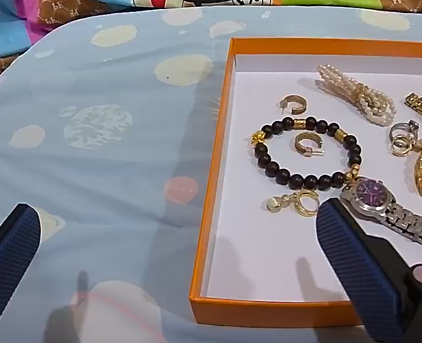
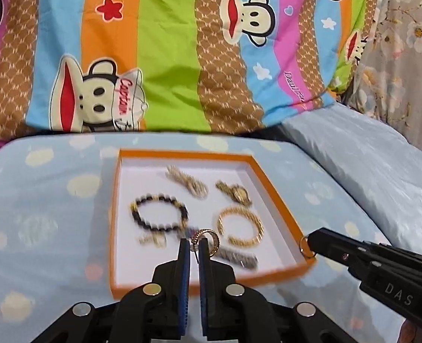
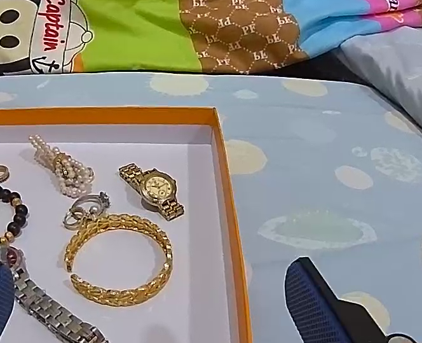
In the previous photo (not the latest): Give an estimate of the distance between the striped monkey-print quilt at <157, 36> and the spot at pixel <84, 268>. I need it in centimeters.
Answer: about 49.0 centimeters
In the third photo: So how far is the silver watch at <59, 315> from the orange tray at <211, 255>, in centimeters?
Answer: about 8.6 centimeters
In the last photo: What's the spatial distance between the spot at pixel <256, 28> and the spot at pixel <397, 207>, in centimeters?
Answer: about 30.4 centimeters
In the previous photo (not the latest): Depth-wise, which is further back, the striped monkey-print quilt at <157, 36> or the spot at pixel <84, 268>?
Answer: the striped monkey-print quilt at <157, 36>
